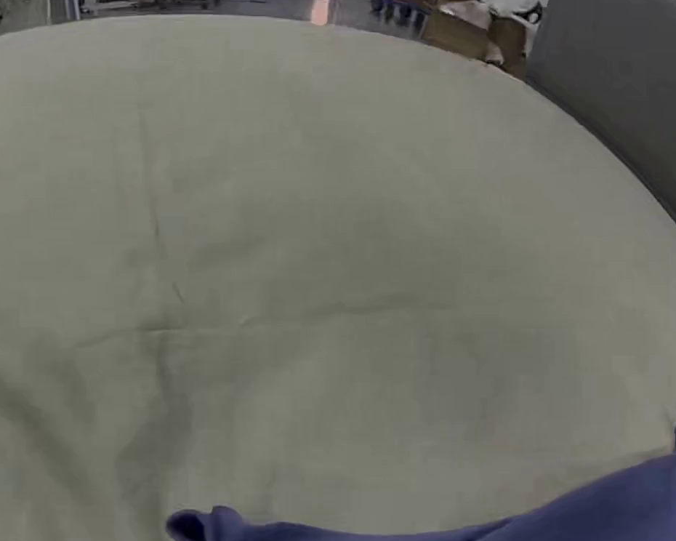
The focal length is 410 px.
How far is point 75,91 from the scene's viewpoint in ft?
1.402

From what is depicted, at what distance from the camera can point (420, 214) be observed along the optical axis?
1.257 feet

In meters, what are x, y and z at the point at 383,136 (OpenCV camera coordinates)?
(0.060, -0.159, 0.490)

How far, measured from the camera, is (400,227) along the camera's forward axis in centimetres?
35.8

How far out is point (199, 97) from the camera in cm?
45.7

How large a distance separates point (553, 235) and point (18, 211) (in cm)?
53.5

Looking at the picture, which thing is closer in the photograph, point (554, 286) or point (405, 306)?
point (405, 306)

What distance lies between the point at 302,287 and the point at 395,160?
23.5cm

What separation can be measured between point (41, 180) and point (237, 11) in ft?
12.727

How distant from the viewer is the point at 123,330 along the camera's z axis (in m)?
0.213

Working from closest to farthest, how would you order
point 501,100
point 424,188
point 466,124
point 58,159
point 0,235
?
point 0,235 < point 58,159 < point 424,188 < point 466,124 < point 501,100

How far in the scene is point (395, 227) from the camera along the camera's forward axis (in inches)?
14.00

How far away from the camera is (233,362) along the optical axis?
223 millimetres

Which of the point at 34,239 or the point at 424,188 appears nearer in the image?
the point at 34,239

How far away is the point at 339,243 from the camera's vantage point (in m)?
0.318

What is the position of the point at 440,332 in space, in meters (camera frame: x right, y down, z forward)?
(0.072, 0.040, 0.286)

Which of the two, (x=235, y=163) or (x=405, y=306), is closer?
(x=405, y=306)

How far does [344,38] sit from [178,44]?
0.407 metres

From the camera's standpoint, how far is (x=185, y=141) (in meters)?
0.374

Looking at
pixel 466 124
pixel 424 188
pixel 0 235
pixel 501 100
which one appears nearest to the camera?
pixel 0 235

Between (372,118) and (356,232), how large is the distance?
25.4 centimetres

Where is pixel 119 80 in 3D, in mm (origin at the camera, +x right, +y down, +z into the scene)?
(-260, -269, 469)

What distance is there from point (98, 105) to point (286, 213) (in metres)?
0.281
